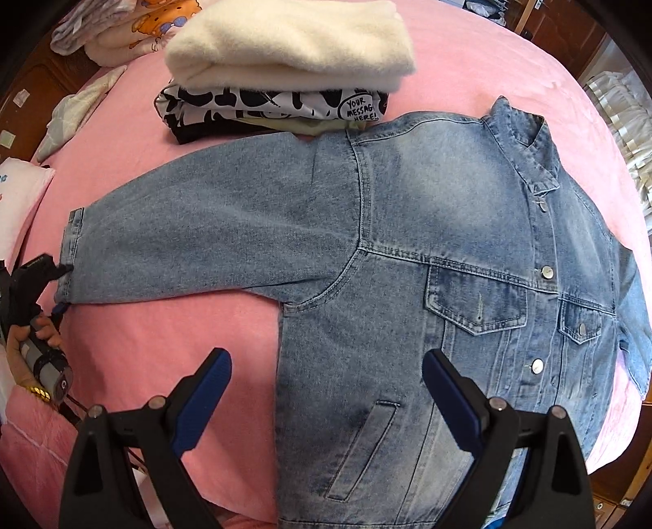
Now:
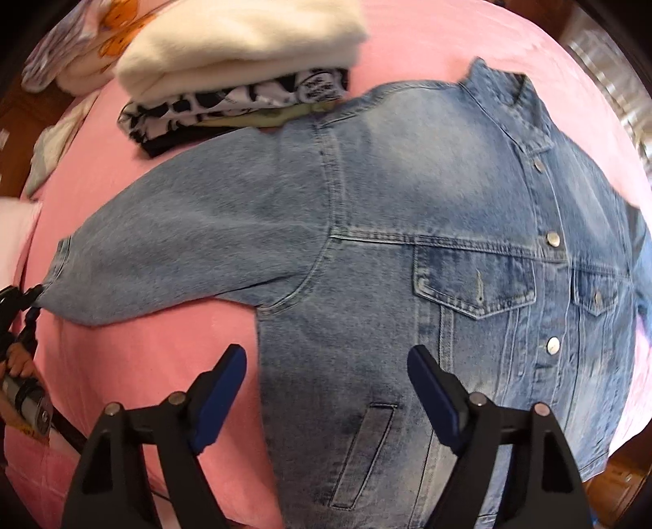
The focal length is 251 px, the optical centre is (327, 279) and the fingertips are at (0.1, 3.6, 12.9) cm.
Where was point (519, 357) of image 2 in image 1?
[507, 372]
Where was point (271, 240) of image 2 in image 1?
[304, 243]
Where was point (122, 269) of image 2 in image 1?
[143, 250]
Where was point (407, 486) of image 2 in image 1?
[399, 482]
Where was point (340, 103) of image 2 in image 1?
[375, 125]
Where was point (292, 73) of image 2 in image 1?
[338, 89]
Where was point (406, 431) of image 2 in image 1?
[404, 429]
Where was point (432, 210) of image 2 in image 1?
[447, 236]
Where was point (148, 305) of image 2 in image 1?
[172, 289]
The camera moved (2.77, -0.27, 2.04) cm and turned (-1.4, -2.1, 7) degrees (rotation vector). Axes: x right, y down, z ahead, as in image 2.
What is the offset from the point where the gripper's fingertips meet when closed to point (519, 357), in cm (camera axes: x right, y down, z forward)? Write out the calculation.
Same point in image 1: (507, 372)
Lens distortion: significant, but it mostly cancels in the depth
Without the rotation = (507, 372) rotated by (1.4, 2.1, -7) degrees = (530, 344)
Shift in y = 344 − 357 = -13 px
Pixels from centre = 344 − 279 = 65 px
Depth = (focal length × move down − pixels from centre × move ahead) / shift = (251 × (-0.27) − 65 × 2.04) / (-13) = (-67.77 − 132.6) / (-13) = -200.37 / (-13) = 15.4 cm
Right of the camera ≈ 15.9 cm
Down from the camera ≈ 6.4 cm
From the fingertips = (right, down, depth) − fingertips = (15.9, 6.4, 15.4) − (0.1, 3.6, 12.9) = (15.8, 2.8, 2.5) cm
Would closing now pinch that exact spot? no
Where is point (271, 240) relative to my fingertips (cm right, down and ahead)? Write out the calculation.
Same point in image 1: (304, 243)
Lens distortion: small
Without the rotation = (304, 243) rotated by (1.4, 2.1, -7) degrees = (309, 239)
Shift in x = 309 − 271 = 38 px
Pixels from centre = 309 − 327 = -18 px
Depth = (focal length × move right − pixels from centre × move ahead) / shift = (251 × 2.77 − (-18) × 2.04) / 38 = (695.27 − (-36.72)) / 38 = 731.99 / 38 = 19.3 cm
Right of the camera = (x − centre x) × depth / focal length = (271 − 327) × 19.3 / 251 = -4.3 cm
Down from the camera = (y − centre y) × depth / focal length = (240 − 279) × 19.3 / 251 = -3.0 cm
From the fingertips = (right, down, depth) − fingertips = (-4.3, -3.0, 19.3) − (0.1, 3.6, 12.9) = (-4.4, -6.6, 6.4) cm
Would closing now pinch that exact spot? no
